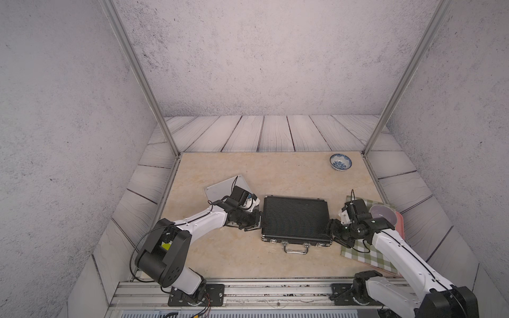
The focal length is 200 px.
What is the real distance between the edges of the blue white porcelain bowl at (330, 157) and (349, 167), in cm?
12.0
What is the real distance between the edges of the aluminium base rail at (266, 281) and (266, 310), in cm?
9.2
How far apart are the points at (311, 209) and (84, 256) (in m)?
0.840
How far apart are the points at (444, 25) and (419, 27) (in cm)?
7.6
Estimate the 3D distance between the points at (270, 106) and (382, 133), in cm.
64.2
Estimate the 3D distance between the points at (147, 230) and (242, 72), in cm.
87.0
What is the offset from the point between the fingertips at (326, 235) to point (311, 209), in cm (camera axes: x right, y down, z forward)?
-4.1, -8.7, 9.3
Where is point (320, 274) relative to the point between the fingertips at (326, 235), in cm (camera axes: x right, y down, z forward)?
-3.5, 14.6, -3.4
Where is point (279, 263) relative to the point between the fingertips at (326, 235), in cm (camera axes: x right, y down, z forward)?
-19.5, 11.5, -0.4
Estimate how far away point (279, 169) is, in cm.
115.6
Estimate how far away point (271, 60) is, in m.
0.865
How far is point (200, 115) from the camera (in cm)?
107.8
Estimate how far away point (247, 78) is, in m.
0.925
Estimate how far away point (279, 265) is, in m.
0.822
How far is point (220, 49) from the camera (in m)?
0.836
